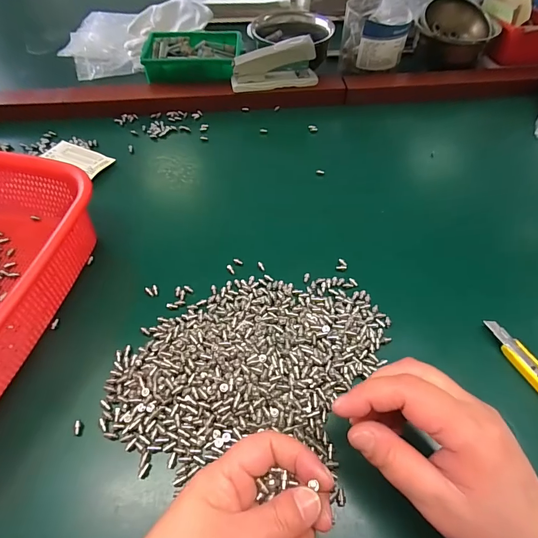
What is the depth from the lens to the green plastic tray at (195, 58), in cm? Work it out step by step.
Opposite edges: (141, 52), (243, 51)
Real span across the view ≈ 15.9 cm
Span in pixels = sqrt((243 - 141)^2 + (52 - 51)^2) = 102 px
Focal length ≈ 350 px
Depth = focal length * real span / span in pixels = 350 * 15.9 / 102 = 54.6 cm
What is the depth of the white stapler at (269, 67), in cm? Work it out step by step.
Opposite edges: (233, 65), (315, 57)
Real span across the view ≈ 11.7 cm
Span in pixels = sqrt((315 - 233)^2 + (65 - 57)^2) = 82 px
Depth = focal length * real span / span in pixels = 350 * 11.7 / 82 = 49.9 cm
